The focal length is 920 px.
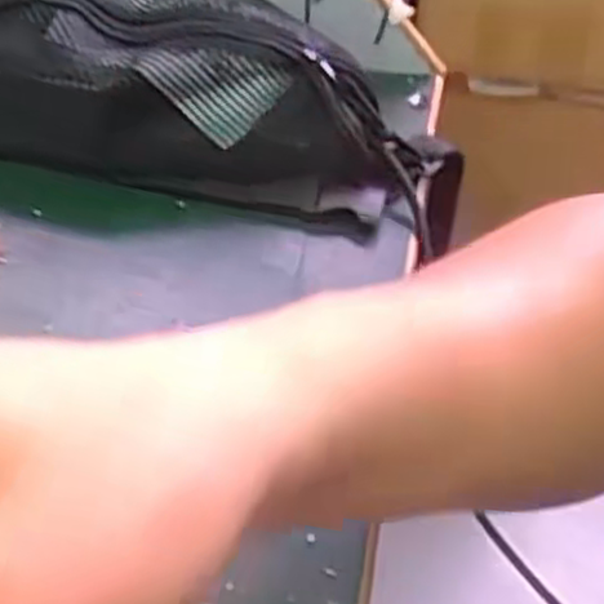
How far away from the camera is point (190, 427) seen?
0.184m

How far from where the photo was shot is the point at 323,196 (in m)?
0.476

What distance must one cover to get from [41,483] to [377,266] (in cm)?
33.3

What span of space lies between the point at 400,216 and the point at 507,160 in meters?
1.177

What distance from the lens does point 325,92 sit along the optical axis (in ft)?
1.582

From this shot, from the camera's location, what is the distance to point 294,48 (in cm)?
48.3

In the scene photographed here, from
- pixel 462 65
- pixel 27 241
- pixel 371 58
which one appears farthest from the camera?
pixel 462 65

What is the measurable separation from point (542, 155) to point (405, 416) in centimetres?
145.8

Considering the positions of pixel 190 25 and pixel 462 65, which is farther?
pixel 462 65

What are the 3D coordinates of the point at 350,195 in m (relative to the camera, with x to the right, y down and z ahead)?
(0.025, -0.056, 0.481)

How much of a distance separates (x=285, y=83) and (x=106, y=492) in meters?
0.355

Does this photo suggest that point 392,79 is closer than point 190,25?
No

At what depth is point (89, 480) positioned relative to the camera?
0.520ft

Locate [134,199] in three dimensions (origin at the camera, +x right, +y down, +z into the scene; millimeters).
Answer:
(-90, -56, 489)

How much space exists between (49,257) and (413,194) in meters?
0.194

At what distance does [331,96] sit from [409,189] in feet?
0.213

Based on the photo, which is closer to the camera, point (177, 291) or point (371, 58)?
point (177, 291)

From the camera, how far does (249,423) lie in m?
0.191

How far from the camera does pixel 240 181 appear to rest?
48.2 cm

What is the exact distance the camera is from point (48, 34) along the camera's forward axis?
0.469m

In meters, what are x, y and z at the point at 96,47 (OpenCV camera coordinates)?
(-0.109, -0.135, 0.470)

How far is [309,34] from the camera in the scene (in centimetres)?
49.7

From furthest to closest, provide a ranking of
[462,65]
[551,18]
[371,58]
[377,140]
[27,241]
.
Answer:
[462,65] → [551,18] → [371,58] → [377,140] → [27,241]
